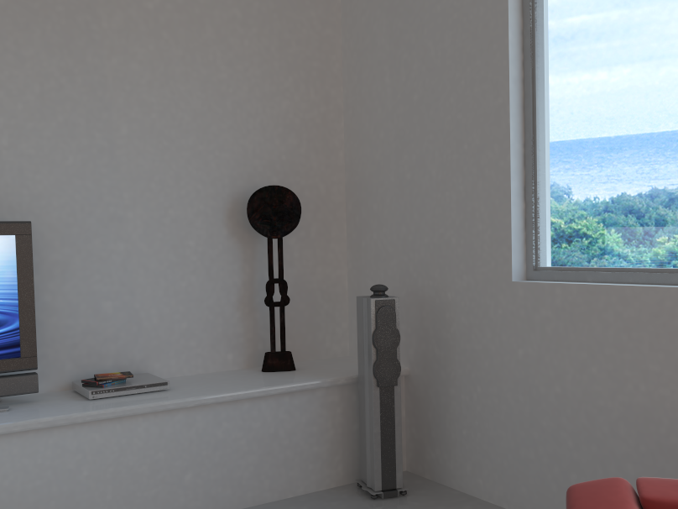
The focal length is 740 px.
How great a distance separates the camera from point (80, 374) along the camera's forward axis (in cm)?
408

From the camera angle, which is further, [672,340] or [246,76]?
[246,76]

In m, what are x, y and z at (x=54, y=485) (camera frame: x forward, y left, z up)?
(3.43, 1.33, -1.08)

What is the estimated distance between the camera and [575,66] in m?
3.63

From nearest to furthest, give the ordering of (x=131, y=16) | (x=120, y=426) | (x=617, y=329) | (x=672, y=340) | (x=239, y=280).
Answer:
(x=672, y=340), (x=617, y=329), (x=120, y=426), (x=131, y=16), (x=239, y=280)

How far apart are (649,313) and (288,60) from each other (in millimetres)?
2770

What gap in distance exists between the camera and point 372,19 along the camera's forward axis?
4.77m

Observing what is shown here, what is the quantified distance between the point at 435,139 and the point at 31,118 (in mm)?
2214

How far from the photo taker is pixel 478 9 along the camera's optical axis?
157 inches

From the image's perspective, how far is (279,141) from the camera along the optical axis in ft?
15.7

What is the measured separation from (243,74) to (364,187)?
1045 millimetres

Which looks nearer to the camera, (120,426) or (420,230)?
(120,426)

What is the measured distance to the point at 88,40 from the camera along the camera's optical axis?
4125 millimetres

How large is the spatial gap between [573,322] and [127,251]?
96.3 inches

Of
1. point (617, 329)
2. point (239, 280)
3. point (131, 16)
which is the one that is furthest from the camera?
point (239, 280)

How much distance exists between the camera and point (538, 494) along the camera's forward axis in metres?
3.71

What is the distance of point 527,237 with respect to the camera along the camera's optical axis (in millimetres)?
3865

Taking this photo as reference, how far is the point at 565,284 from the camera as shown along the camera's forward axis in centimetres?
355

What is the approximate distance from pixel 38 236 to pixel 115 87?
0.94 metres

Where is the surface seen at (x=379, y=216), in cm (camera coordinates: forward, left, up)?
(475, -26, 24)

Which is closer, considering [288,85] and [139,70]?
[139,70]

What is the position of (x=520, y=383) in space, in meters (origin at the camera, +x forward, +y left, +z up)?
(3.79, -0.92, -0.66)

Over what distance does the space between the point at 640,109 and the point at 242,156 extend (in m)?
2.33
